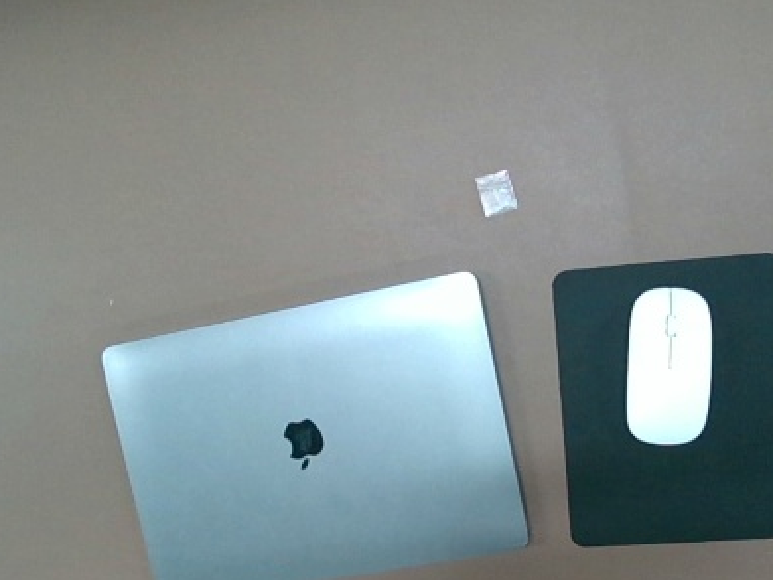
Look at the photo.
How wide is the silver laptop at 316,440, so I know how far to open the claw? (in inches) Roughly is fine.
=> 8 in
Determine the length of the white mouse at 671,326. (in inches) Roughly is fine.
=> 4 in
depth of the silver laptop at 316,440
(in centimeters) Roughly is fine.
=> 58 cm
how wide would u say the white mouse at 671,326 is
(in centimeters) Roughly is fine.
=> 6 cm
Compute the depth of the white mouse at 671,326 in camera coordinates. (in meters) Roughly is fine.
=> 0.55 m
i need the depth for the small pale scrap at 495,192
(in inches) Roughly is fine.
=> 22 in
